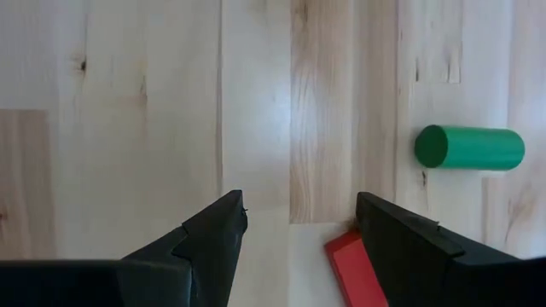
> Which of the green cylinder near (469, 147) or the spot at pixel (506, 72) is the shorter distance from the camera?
The green cylinder near (469, 147)
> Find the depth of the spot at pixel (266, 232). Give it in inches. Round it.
7 in
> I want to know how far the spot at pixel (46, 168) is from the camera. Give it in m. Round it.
0.15 m
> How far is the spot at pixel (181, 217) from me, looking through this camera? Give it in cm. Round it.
17 cm
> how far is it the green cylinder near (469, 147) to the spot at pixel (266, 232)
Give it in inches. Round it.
6 in
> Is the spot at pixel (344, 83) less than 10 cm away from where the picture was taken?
No
